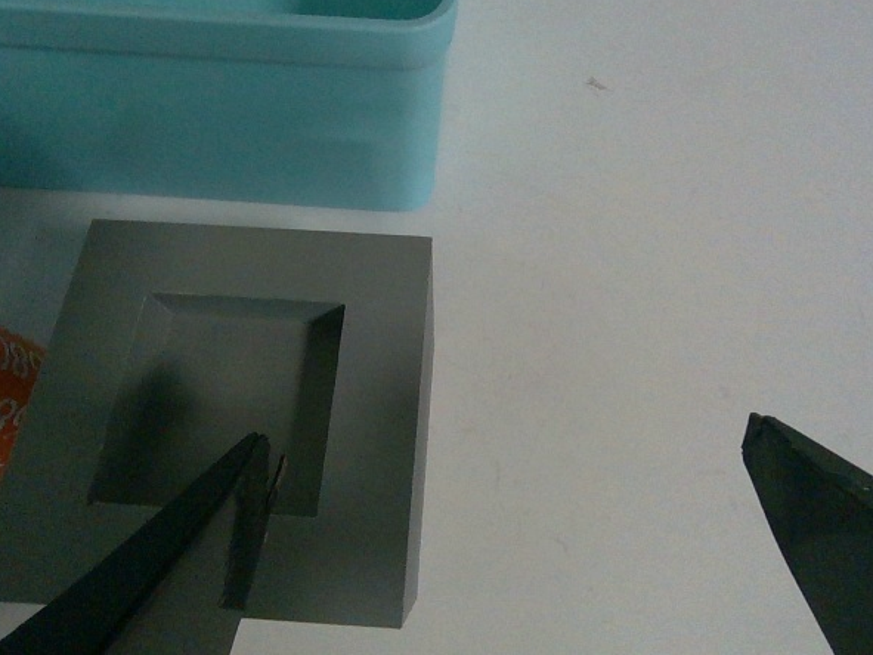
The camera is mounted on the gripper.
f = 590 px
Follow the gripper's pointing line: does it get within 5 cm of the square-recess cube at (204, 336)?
No
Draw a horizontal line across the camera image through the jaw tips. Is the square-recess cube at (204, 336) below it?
No
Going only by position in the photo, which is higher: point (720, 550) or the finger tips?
The finger tips
